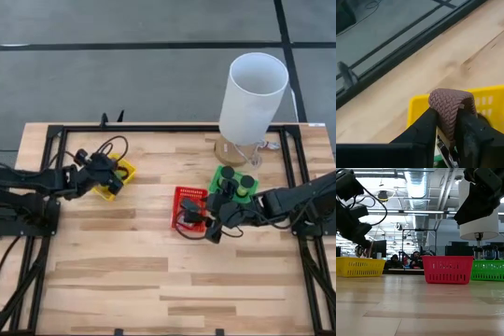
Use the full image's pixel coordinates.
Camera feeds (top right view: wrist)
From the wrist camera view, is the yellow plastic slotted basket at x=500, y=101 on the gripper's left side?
no
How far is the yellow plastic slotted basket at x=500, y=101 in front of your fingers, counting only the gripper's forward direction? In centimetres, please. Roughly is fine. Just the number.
5
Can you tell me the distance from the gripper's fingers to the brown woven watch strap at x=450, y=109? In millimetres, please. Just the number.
19
